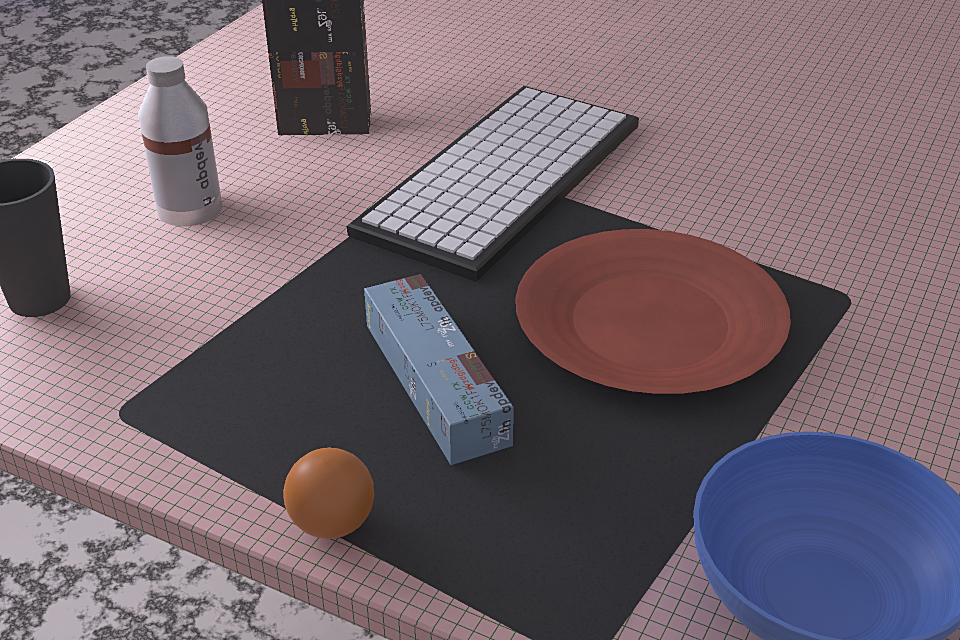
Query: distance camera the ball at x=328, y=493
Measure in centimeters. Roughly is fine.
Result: 75 cm.
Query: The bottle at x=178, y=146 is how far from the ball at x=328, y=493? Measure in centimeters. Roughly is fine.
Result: 40 cm.
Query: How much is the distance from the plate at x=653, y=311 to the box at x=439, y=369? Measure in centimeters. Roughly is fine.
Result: 20 cm.
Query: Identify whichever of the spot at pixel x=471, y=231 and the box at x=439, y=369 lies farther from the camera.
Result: The spot at pixel x=471, y=231.
